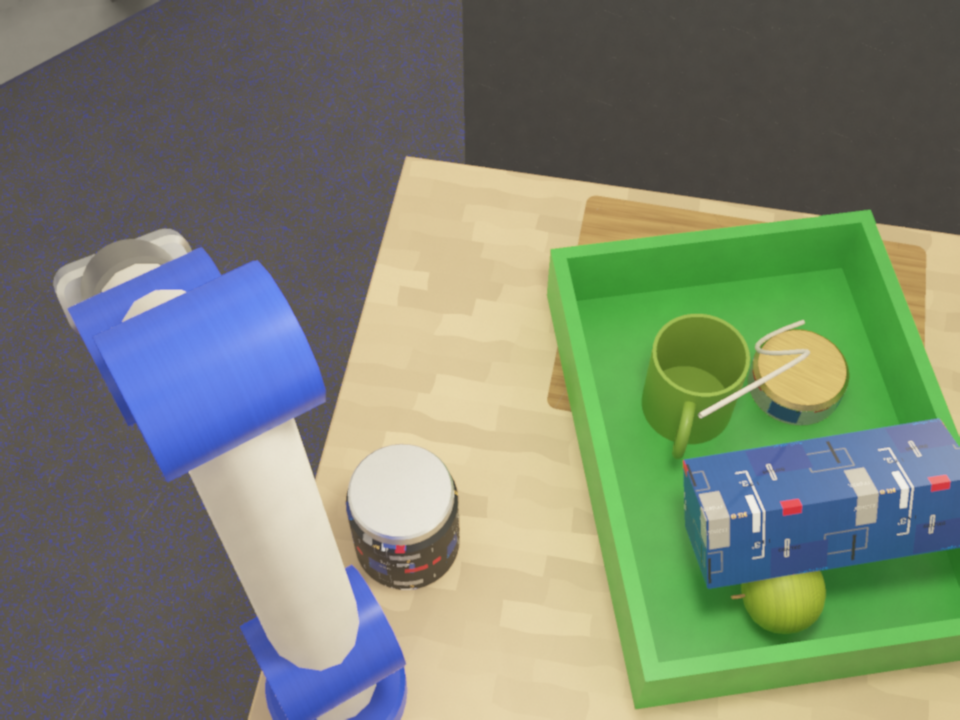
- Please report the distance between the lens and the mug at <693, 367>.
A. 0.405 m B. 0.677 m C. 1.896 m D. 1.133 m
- D
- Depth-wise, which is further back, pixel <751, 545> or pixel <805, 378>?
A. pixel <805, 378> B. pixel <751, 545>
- A
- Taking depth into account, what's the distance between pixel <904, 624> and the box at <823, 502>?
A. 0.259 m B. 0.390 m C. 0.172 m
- C
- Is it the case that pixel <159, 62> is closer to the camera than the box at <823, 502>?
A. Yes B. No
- B
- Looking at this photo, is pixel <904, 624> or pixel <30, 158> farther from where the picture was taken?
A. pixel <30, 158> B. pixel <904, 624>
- A
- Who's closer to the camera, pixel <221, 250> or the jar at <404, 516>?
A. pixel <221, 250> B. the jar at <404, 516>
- B
